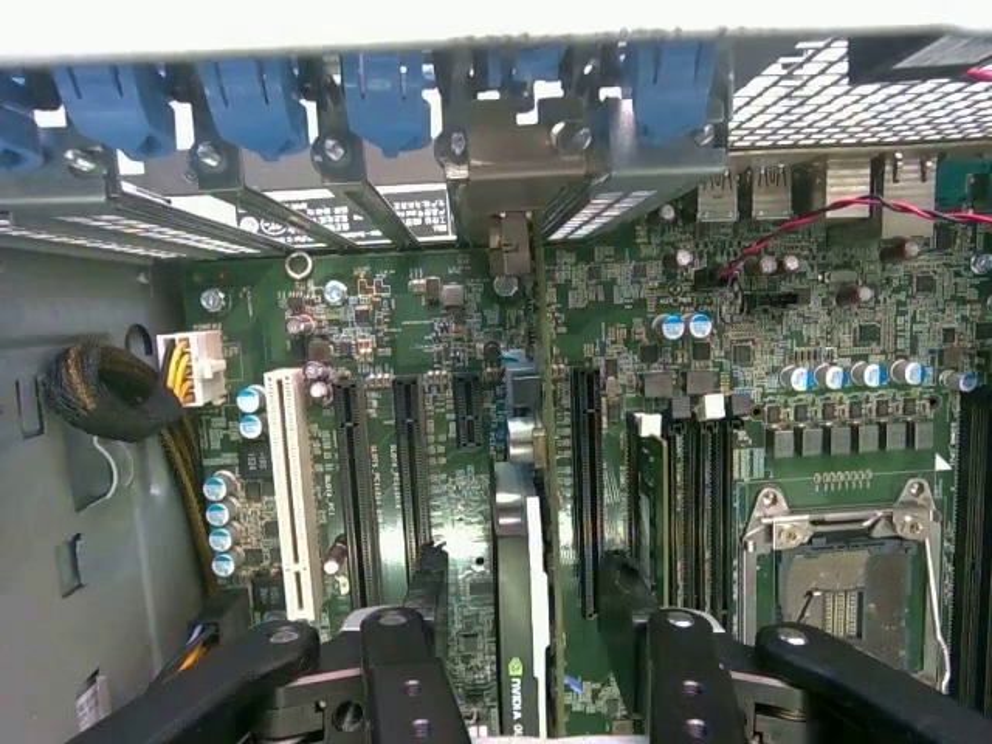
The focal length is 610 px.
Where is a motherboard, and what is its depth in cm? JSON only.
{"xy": [746, 433], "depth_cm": 21.9}
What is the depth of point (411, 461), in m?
0.216
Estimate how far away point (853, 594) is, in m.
0.227
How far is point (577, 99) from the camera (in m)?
0.096
